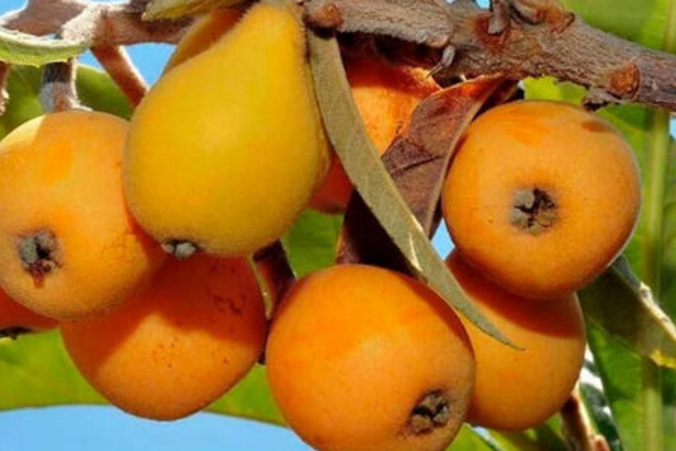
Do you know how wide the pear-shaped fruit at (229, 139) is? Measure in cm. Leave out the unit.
3.3
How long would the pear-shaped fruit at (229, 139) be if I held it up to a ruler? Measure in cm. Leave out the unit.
4.7
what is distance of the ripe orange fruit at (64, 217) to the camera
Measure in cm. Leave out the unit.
40.9
